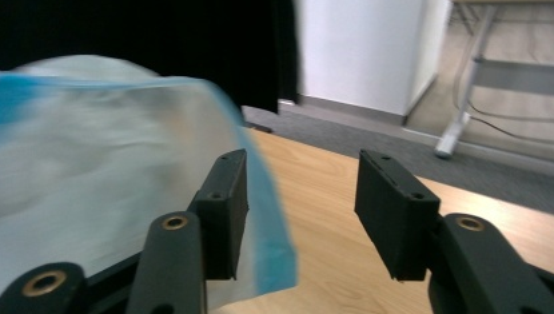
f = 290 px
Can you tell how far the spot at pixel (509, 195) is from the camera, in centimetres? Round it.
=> about 122 cm
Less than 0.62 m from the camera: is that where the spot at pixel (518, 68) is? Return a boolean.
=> false
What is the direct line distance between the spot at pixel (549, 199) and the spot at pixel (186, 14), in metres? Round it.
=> about 1.77 m
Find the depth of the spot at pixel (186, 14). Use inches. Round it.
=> about 54 in
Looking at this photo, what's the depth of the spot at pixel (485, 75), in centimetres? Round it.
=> about 146 cm
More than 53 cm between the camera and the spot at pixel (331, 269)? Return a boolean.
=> false
